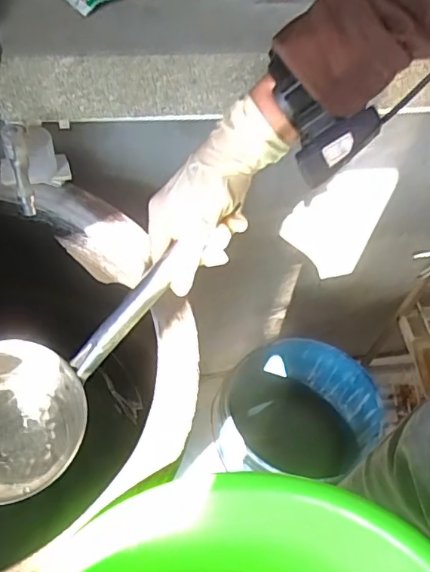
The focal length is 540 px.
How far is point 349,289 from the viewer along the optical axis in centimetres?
121.8

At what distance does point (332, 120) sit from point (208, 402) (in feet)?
3.21

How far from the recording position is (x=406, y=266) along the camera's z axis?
3.927ft

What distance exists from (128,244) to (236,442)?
16.45 inches

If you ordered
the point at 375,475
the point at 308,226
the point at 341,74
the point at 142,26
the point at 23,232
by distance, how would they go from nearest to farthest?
the point at 341,74 < the point at 375,475 < the point at 142,26 < the point at 23,232 < the point at 308,226

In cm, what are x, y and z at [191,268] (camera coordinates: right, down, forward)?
(-2.3, -1.1, 52.2)

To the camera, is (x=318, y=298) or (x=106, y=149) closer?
(x=106, y=149)

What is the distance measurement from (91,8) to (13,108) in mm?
154

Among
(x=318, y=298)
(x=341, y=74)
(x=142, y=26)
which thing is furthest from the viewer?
(x=318, y=298)

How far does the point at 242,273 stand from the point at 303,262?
12.5cm

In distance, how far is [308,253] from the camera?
1.10 meters

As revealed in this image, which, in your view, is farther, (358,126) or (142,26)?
(142,26)

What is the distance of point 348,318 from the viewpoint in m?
1.28

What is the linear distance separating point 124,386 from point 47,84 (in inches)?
18.00

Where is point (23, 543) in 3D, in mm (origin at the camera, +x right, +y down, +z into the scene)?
(-295, 398, 750)

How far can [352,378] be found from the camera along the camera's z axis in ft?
3.49

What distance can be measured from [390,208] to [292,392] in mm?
455

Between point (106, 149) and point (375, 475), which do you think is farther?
point (106, 149)

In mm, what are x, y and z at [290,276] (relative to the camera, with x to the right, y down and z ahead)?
(155, -7, 1152)

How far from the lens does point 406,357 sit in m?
1.44

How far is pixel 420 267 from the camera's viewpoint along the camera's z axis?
1.20 metres

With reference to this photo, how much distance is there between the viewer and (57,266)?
864 millimetres

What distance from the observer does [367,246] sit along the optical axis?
44.40 inches
